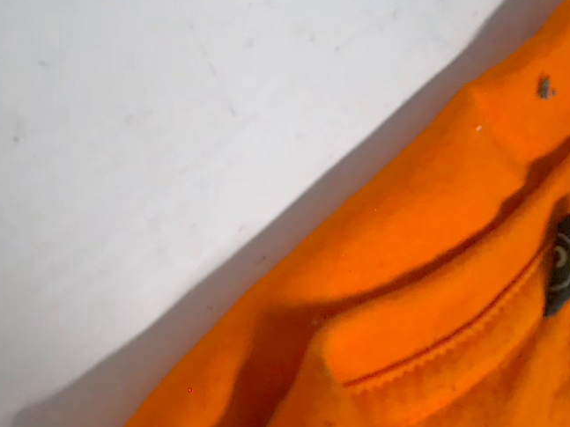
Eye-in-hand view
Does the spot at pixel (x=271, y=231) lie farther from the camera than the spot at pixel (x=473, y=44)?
No
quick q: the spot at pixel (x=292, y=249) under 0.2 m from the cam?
Yes
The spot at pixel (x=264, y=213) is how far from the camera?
Around 0.102 m
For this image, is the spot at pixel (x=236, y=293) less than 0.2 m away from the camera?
Yes
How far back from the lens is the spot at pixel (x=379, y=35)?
Around 0.116 m
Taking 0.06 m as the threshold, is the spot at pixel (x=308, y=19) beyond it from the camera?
Yes
